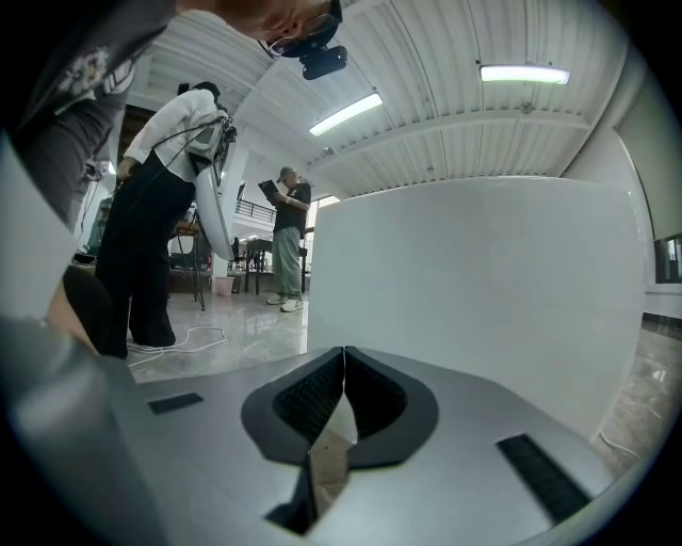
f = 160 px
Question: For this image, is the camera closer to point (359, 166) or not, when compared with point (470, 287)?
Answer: No.

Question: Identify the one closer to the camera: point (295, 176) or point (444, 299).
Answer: point (444, 299)

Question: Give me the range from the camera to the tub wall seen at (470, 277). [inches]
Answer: 8.1

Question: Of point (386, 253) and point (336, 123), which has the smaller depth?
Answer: point (386, 253)

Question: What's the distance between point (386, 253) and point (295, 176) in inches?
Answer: 79.4

